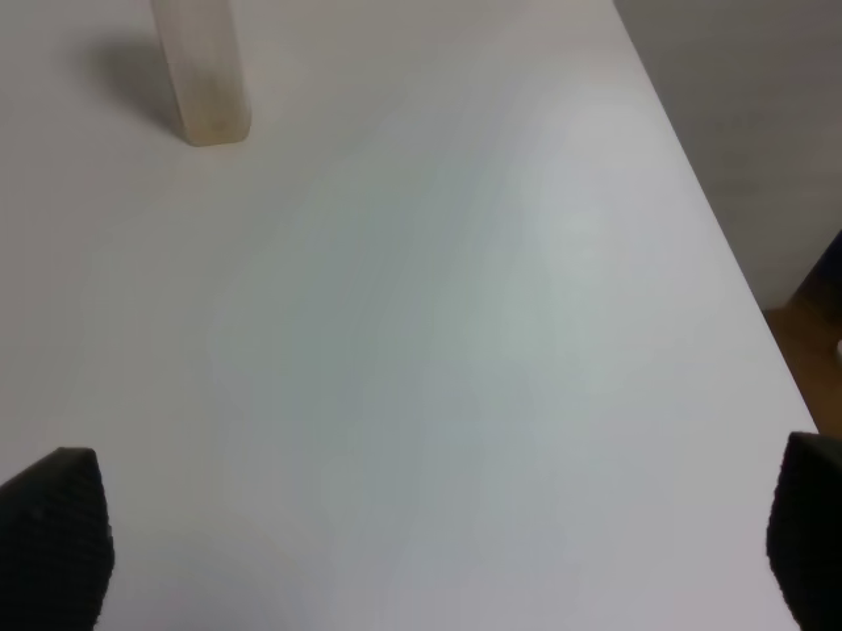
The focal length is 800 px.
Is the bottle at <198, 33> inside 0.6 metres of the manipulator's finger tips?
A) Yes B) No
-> A)
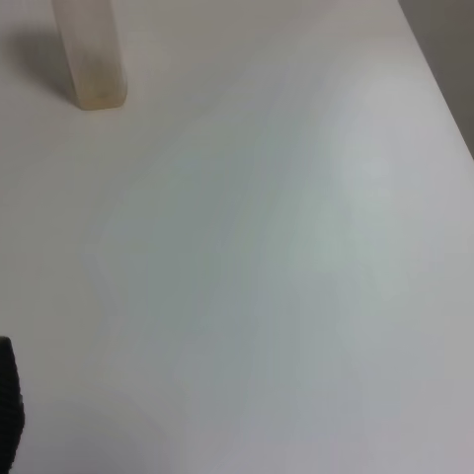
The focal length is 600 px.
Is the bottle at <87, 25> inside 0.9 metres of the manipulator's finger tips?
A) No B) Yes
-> B)
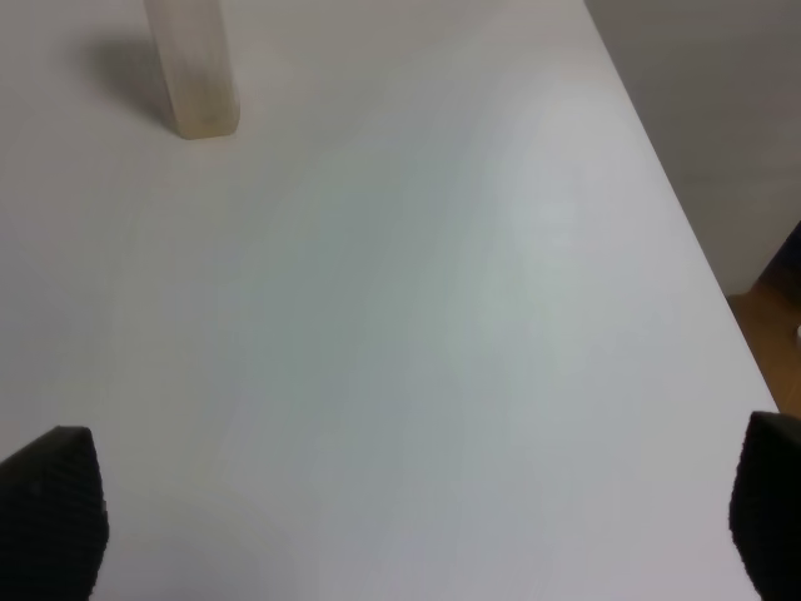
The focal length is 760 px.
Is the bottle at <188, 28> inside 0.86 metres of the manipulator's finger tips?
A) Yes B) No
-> A)
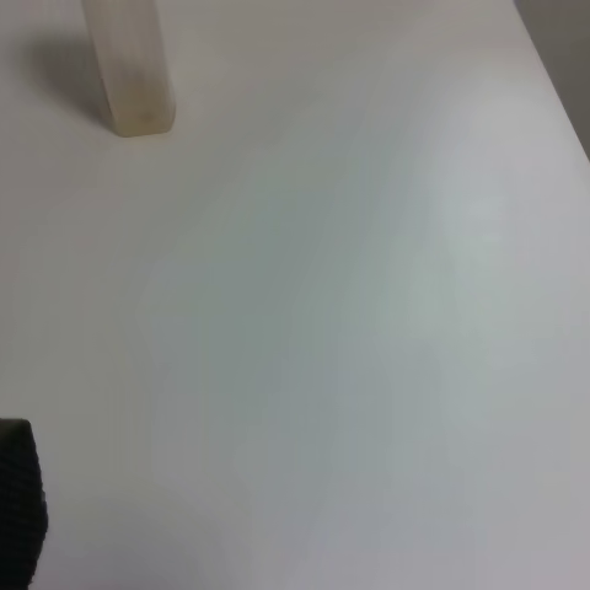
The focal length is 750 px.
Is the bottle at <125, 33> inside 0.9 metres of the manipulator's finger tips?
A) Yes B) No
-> A)
